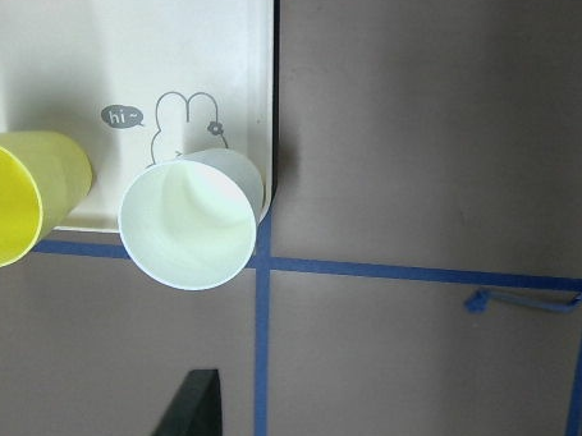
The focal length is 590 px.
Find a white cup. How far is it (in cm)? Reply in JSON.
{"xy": [188, 210], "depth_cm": 41.2}
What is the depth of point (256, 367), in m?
0.444
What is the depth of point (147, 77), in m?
0.392
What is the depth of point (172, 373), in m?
0.447
